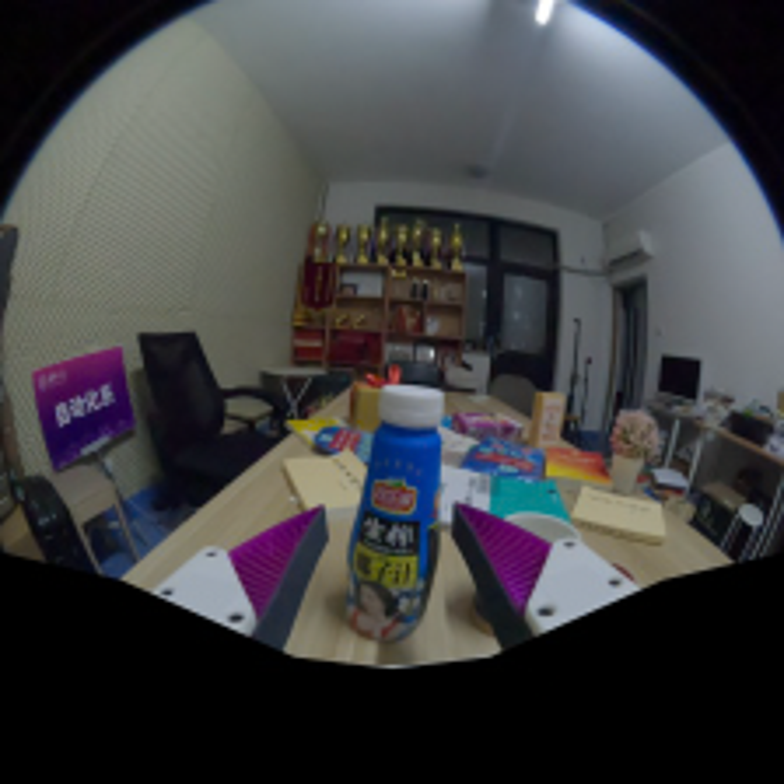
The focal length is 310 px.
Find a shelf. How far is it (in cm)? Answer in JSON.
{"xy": [390, 302], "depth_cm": 311.9}
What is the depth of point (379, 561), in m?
0.181
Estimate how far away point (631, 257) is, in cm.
245.2
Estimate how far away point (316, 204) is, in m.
3.013
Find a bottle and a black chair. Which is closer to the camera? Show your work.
Bottle: at (397, 519), depth: about 17.7 cm
Black chair: at (194, 397), depth: about 126.4 cm
Depths: 17.7 < 126.4
Answer: bottle
